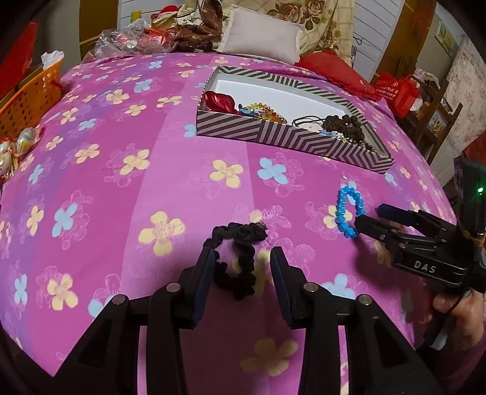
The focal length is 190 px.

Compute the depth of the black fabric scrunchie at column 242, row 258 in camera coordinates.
0.140 meters

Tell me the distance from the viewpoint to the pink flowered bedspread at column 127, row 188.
0.163 meters

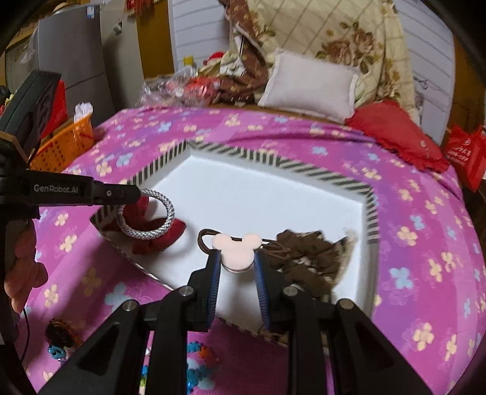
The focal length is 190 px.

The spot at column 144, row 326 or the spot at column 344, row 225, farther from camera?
The spot at column 344, row 225

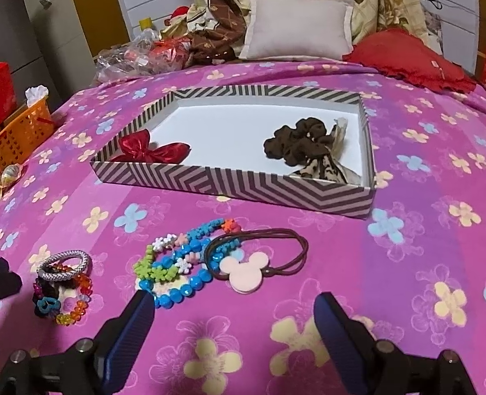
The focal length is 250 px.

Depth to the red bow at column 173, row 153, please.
0.301 meters

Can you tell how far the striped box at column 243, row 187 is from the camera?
0.226 meters

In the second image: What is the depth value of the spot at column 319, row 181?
0.252 meters

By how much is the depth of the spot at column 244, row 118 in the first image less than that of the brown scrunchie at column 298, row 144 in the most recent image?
0.046 meters

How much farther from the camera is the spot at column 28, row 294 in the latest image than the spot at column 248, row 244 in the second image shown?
0.053 meters

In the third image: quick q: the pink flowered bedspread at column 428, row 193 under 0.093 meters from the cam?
No

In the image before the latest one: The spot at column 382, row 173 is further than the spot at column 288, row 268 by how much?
0.138 meters

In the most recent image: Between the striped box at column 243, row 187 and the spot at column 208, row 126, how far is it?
0.177 meters

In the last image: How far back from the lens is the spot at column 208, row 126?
0.365 meters

